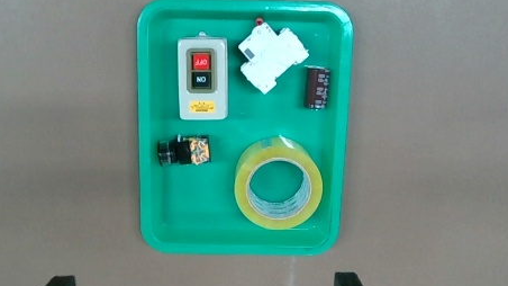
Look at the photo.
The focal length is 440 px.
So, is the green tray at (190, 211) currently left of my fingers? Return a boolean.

true

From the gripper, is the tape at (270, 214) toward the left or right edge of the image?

right

